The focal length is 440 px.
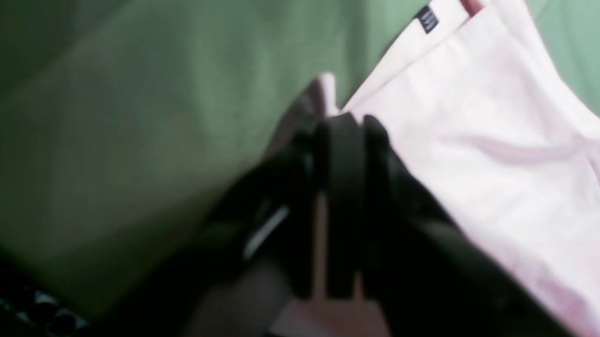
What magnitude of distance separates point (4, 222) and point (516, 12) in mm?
406

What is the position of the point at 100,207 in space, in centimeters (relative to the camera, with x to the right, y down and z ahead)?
(-10.9, 2.2, 24.7)

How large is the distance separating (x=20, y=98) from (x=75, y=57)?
0.115 ft

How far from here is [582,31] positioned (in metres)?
0.430

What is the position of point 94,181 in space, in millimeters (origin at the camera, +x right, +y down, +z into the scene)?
(-112, 7, 247)

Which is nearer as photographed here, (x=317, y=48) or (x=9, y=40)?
(x=9, y=40)

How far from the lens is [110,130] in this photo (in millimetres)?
252

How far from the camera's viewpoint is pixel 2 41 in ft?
0.773

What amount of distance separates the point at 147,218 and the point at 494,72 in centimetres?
29.2

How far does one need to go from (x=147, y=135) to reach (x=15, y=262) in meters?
0.092

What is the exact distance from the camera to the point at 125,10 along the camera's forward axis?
0.261 meters

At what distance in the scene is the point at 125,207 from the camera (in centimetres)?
25.2

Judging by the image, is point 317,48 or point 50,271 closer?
point 50,271

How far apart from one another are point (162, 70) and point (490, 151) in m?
0.252

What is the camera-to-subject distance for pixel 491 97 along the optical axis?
351 mm

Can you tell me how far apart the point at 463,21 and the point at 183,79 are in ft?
0.794

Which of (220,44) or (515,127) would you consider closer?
(220,44)

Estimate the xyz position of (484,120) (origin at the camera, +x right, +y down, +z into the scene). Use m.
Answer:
(0.150, -0.039, 0.345)

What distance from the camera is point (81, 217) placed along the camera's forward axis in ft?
0.798

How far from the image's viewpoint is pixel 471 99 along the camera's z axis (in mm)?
345

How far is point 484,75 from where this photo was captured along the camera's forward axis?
352 millimetres
